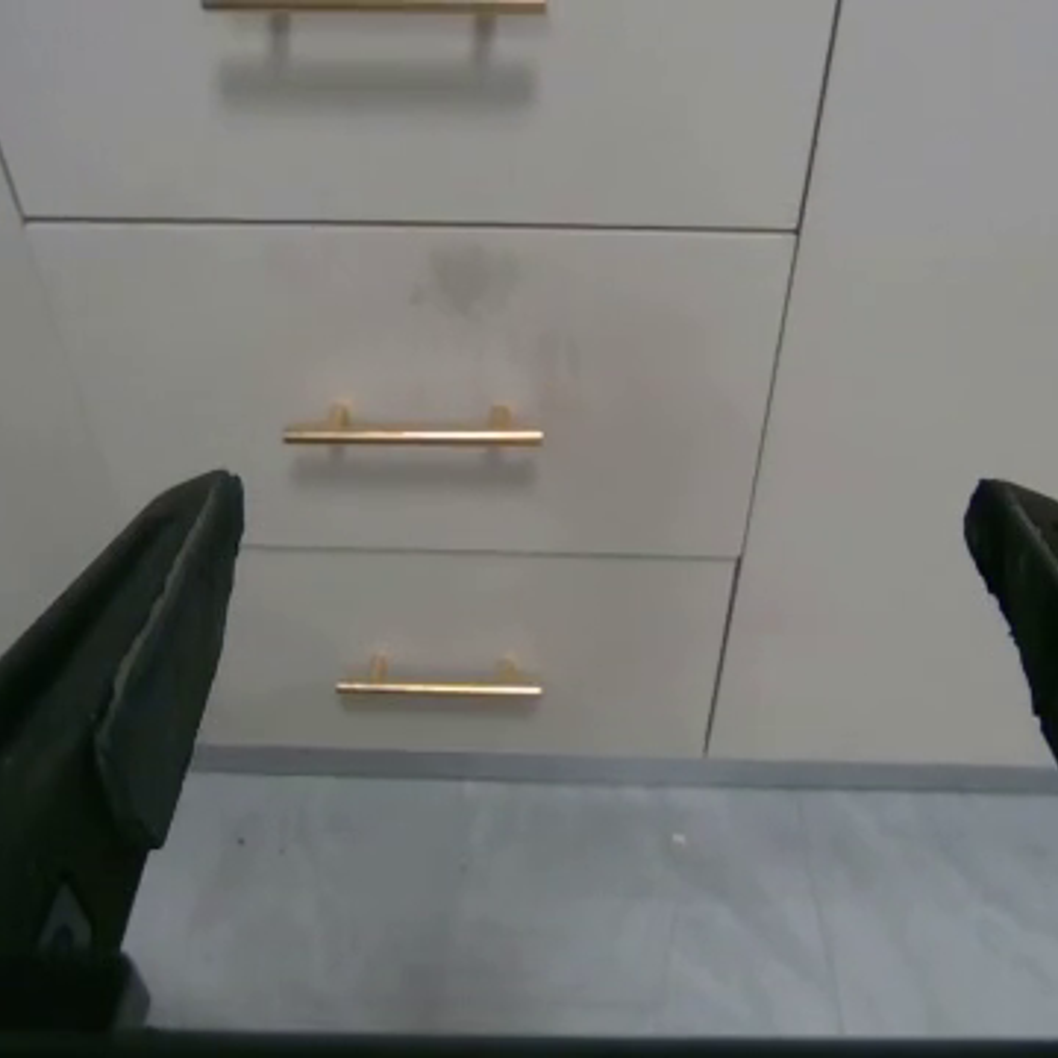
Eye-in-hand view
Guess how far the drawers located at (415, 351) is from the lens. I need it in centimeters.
53.0 cm

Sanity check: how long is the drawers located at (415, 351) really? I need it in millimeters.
388 mm

